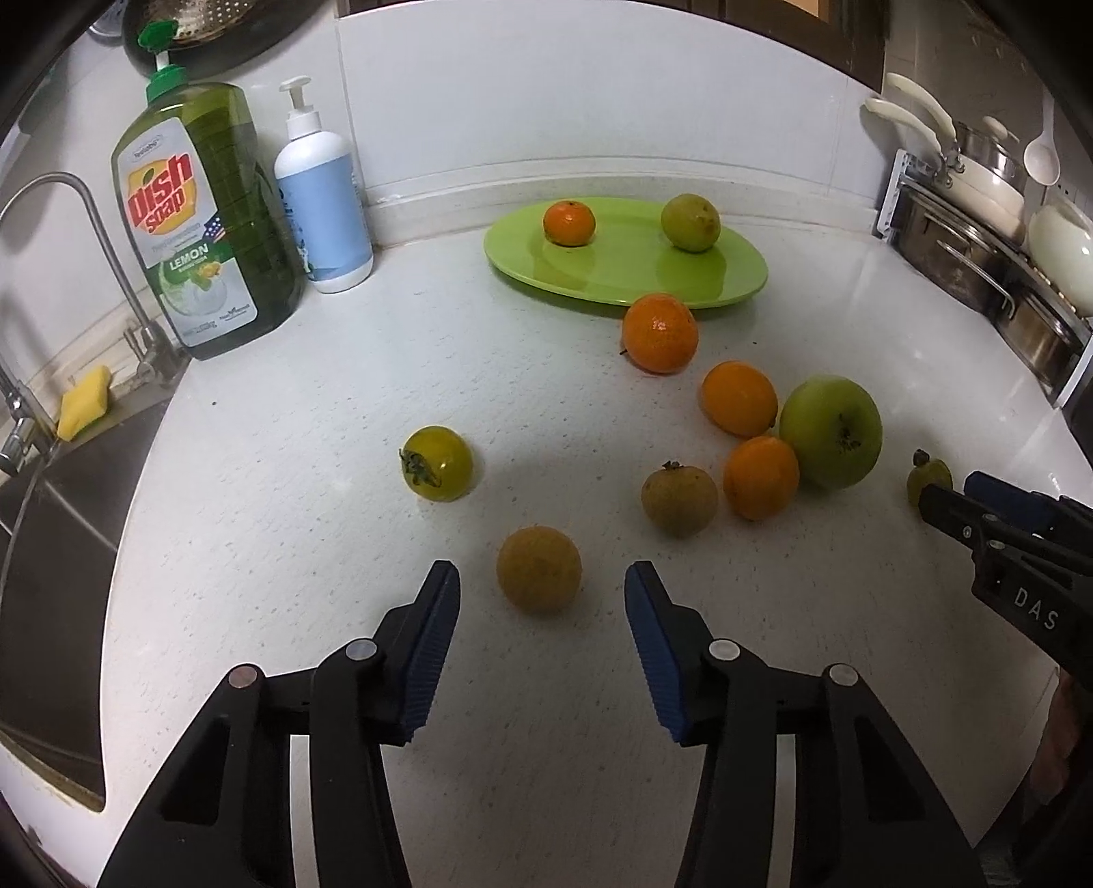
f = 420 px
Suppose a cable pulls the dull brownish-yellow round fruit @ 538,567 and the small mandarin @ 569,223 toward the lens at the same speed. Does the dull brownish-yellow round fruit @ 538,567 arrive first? yes
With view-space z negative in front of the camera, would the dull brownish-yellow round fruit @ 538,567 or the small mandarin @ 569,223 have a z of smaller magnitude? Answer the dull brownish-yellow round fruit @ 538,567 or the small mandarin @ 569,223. the dull brownish-yellow round fruit
